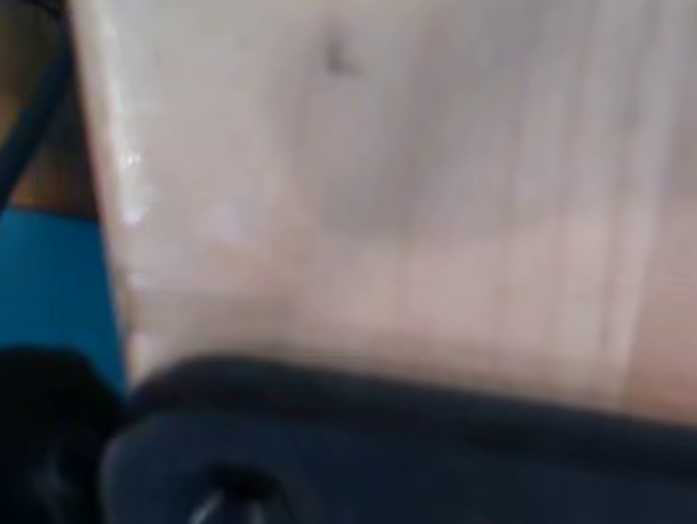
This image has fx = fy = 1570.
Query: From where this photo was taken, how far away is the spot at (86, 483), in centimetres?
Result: approx. 14.6 centimetres
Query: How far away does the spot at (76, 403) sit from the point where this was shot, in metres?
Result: approx. 0.150 metres
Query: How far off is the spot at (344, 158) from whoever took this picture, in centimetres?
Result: approx. 11.7 centimetres
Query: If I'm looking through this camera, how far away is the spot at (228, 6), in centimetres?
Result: approx. 11.1 centimetres
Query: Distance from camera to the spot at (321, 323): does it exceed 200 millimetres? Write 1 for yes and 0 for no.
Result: 0
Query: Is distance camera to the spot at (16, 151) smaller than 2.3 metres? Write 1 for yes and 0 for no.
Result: 1
